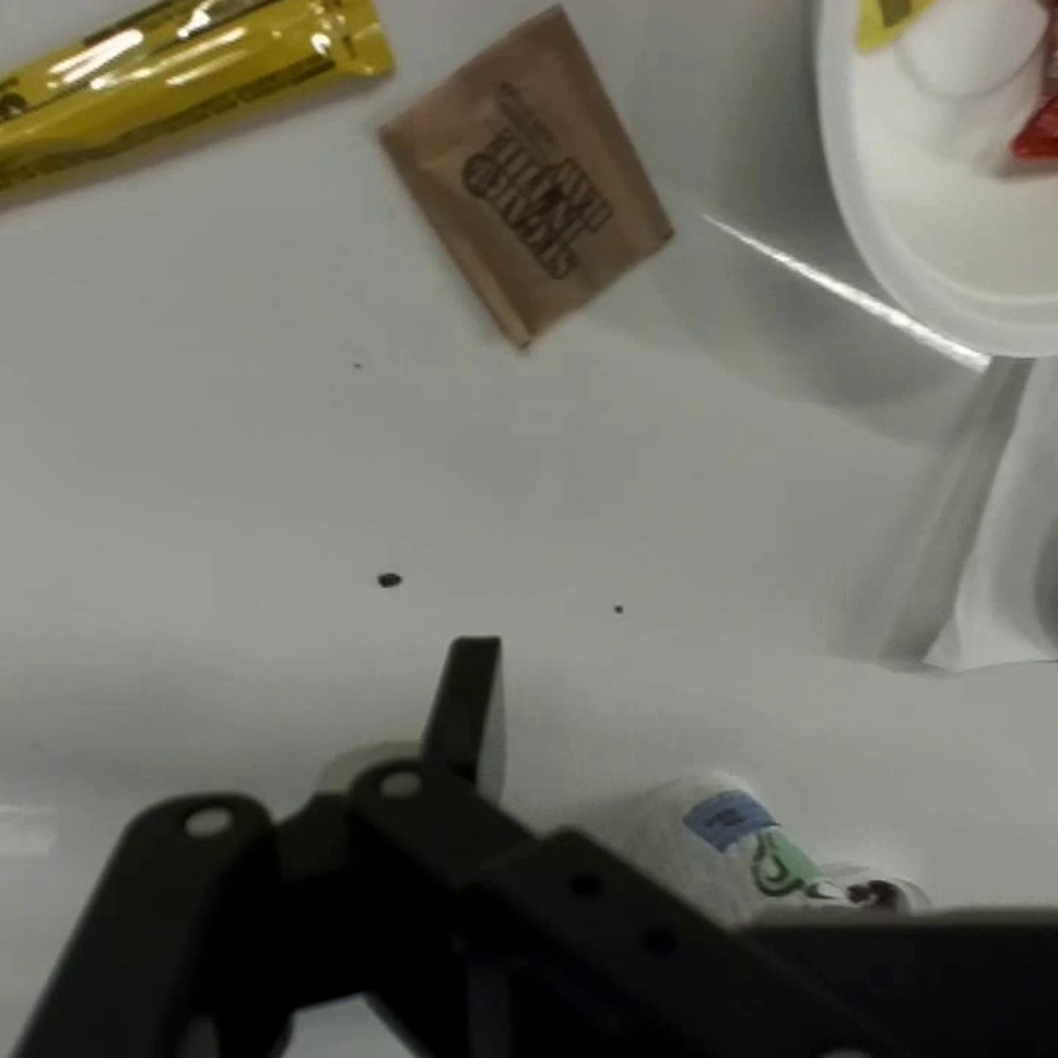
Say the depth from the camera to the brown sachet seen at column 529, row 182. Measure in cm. 25.5 centimeters.
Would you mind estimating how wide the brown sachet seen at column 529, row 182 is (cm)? 5.2 centimeters.
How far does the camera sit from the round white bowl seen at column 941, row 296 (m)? 0.253 meters.
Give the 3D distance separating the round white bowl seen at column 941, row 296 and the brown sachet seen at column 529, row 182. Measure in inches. 4.0 inches.
